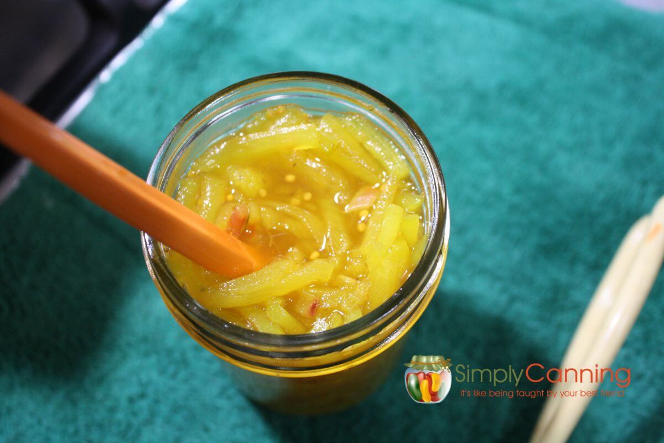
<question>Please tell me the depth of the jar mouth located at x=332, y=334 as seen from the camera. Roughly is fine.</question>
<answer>Roughly 21 cm.</answer>
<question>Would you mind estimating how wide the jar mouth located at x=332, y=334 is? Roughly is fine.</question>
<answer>Just about 7 cm.</answer>
